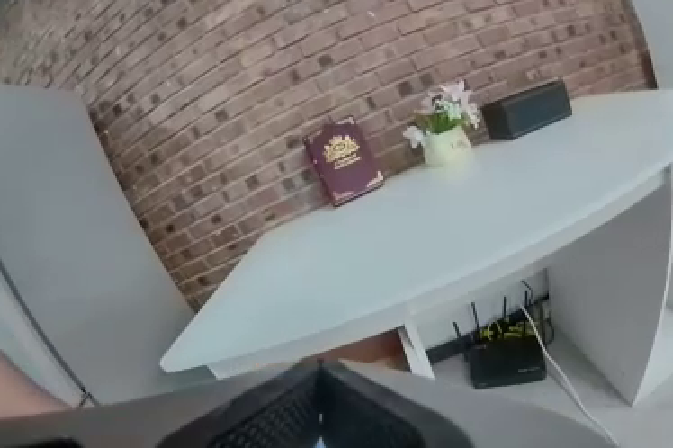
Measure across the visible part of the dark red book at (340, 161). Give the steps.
True span ≈ 15.5 cm
Edge pixels: (317, 173), (367, 148)
Span in pixels = √((367 − 317)² + (173 − 148)²) = 56 px
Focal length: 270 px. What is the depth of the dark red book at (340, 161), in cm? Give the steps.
Depth = focal length × true span / span in pixels = 270 × 15.5 / 56 = 74.7 cm
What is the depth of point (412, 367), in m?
0.34
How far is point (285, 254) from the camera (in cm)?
57.5
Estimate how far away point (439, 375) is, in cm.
88.5
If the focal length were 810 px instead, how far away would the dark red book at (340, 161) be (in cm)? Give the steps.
Depth = focal length × true span / span in pixels = 810 × 15.5 / 56 = 224.2 cm
